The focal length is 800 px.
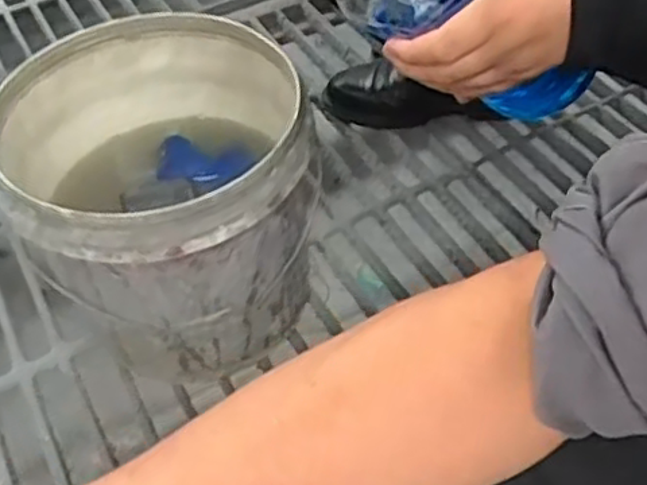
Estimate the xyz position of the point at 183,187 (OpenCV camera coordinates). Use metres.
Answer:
(-0.136, -0.054, 0.797)

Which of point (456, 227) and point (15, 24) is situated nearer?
point (456, 227)

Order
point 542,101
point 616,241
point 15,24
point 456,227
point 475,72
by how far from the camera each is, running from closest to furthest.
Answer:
point 616,241, point 475,72, point 542,101, point 456,227, point 15,24

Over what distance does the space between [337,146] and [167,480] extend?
0.783 metres

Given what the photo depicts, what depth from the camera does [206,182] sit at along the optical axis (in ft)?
2.640

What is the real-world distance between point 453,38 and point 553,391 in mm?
231

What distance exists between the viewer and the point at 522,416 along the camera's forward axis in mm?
332

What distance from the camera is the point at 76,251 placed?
2.077 ft

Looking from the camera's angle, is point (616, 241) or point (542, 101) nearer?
point (616, 241)

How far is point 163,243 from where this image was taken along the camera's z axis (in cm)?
61.8

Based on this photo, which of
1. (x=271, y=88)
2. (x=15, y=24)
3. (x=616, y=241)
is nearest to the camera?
(x=616, y=241)

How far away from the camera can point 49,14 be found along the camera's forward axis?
4.411 feet

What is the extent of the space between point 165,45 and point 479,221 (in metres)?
0.420

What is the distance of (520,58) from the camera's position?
1.551ft

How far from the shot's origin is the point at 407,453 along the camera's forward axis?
1.069ft

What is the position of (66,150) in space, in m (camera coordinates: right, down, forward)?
(-0.255, -0.093, 0.820)

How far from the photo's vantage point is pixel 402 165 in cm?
102.7

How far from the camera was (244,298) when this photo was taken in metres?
0.732

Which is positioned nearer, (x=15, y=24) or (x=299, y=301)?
(x=299, y=301)

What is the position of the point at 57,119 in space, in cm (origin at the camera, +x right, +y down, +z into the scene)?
(-25.6, -12.0, 79.2)

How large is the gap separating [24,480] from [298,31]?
0.754 m

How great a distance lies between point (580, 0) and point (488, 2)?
0.176 feet

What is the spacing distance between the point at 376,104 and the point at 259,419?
0.780 m
